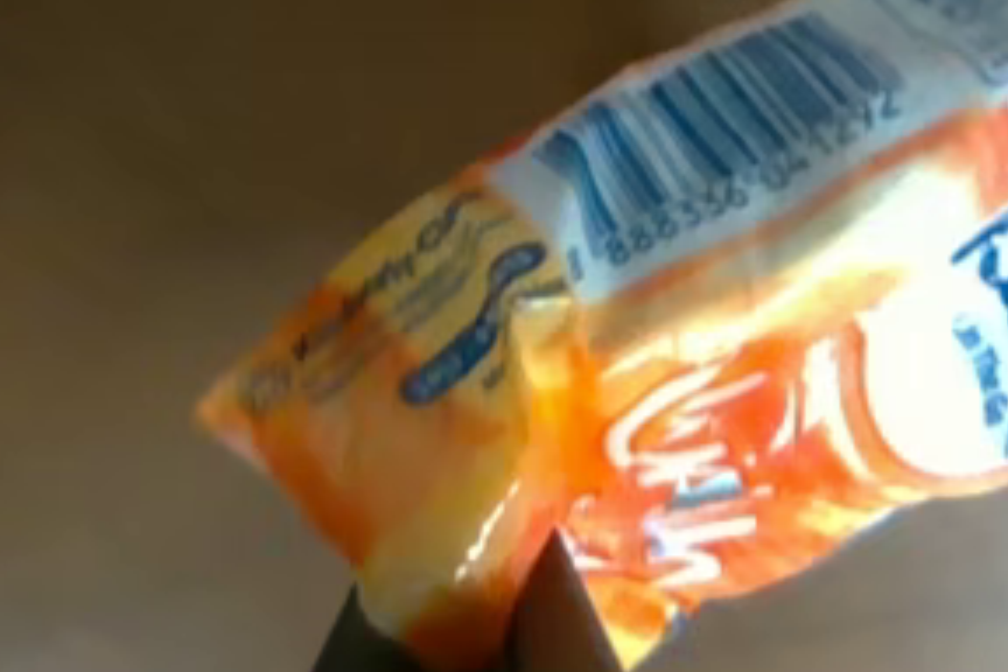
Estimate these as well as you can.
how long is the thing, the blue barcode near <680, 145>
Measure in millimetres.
26
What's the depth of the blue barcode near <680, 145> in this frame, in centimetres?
9
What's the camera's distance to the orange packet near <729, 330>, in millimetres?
81
